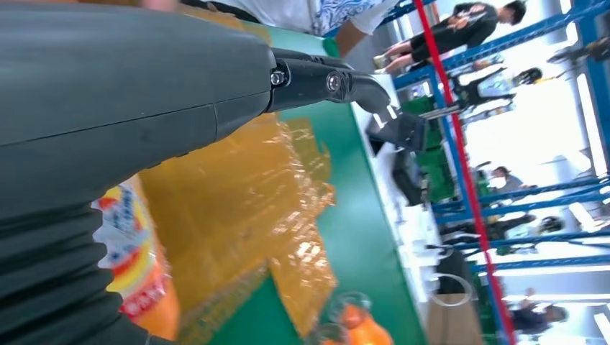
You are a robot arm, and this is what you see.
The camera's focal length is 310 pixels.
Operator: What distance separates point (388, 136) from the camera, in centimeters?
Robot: ~85.1 cm
